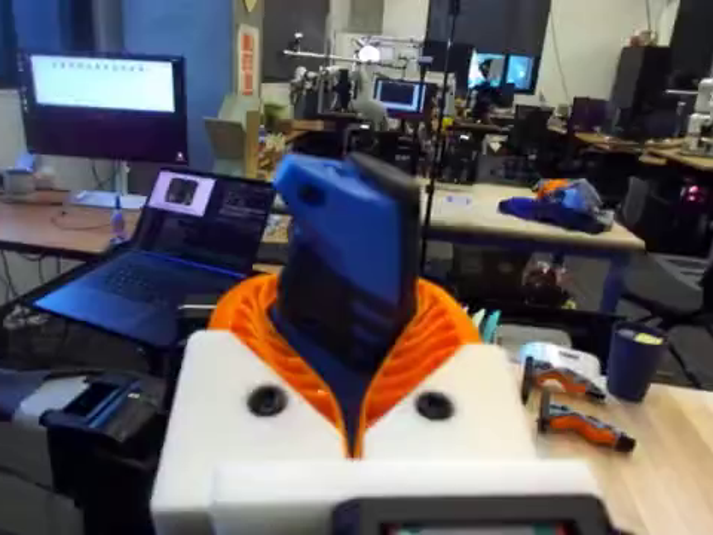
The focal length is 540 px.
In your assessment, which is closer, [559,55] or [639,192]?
[639,192]

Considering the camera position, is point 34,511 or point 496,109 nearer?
point 34,511

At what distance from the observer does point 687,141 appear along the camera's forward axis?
4.762m

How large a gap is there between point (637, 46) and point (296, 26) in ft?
10.840

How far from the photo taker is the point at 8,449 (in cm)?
35.8

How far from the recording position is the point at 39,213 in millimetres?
1818

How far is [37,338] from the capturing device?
7.784ft

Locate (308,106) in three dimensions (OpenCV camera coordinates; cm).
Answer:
(-34.5, -114.9, 384.2)

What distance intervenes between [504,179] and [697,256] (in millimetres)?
1672

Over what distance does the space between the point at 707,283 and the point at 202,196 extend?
249.3 cm

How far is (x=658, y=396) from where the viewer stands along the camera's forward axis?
848mm

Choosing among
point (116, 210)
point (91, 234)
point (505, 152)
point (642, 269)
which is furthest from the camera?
point (505, 152)

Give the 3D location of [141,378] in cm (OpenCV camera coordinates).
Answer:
(-15.7, 8.1, 39.4)

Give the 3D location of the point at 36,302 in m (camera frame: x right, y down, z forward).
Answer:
(-0.569, 0.062, 0.952)

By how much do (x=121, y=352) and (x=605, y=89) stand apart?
544.4cm

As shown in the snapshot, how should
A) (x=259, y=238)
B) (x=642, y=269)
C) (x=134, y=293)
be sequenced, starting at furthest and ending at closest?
1. (x=642, y=269)
2. (x=259, y=238)
3. (x=134, y=293)

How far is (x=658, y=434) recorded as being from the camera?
0.751 metres

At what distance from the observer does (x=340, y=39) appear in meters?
4.966

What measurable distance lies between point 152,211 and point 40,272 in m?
1.878

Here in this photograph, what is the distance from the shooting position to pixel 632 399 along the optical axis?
0.823 meters

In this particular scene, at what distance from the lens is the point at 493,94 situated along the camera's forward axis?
5.641 meters

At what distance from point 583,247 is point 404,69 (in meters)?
3.011

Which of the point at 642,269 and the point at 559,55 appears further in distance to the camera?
the point at 559,55
